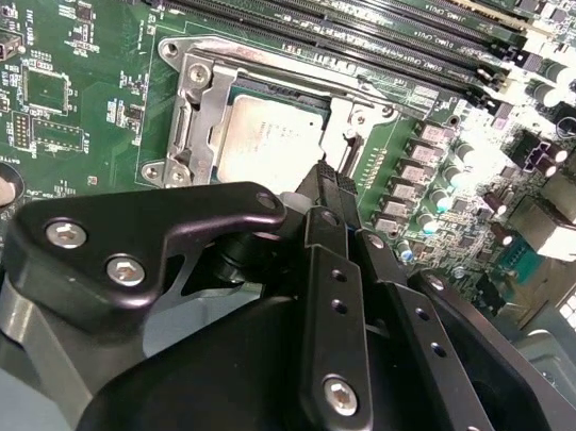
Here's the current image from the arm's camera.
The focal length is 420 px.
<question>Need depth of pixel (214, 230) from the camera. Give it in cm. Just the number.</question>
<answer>9.7</answer>
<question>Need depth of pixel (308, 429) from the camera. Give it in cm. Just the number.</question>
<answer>6.3</answer>
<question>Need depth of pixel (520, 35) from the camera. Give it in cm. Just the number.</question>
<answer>16.5</answer>
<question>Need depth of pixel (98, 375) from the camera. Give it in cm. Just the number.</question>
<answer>6.8</answer>
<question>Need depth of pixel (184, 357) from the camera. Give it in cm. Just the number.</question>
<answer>7.0</answer>
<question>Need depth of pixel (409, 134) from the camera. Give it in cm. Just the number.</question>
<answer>19.2</answer>
